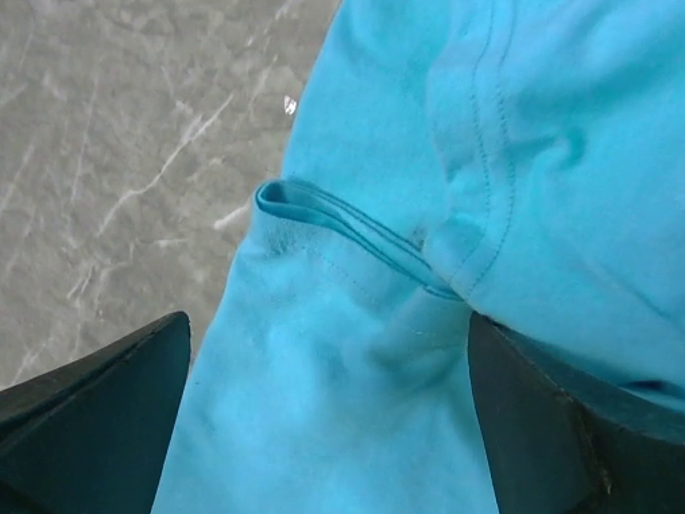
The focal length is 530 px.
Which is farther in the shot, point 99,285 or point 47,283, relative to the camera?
point 47,283

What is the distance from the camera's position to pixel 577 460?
0.076 m

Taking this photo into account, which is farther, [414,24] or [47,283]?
[47,283]

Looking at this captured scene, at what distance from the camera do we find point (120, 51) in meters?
0.273

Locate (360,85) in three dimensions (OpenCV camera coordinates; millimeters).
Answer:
(6, -56, 174)

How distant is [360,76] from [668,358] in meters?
0.120

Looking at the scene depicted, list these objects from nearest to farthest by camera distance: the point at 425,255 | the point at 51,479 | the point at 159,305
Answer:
the point at 51,479, the point at 425,255, the point at 159,305

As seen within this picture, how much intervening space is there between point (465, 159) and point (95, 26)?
24.0 centimetres

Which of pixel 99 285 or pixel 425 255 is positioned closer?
pixel 425 255

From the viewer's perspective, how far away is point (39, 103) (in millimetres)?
332

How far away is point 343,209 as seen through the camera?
18.2 centimetres

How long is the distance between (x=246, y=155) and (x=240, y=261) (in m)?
0.049

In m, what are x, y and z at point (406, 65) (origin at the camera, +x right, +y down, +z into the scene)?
(0.020, -0.060, 0.166)

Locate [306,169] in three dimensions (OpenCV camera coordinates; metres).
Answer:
(-0.013, -0.031, 0.190)

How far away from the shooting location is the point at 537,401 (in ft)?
0.304

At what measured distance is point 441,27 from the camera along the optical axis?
15.8cm

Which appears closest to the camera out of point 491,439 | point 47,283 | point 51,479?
point 51,479

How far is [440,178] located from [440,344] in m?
0.051

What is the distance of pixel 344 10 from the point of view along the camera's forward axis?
0.177 meters

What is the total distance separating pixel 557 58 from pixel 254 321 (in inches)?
5.38

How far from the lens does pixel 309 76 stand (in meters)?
0.199

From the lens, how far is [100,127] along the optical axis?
291mm

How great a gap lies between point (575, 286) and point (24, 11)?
36.8cm
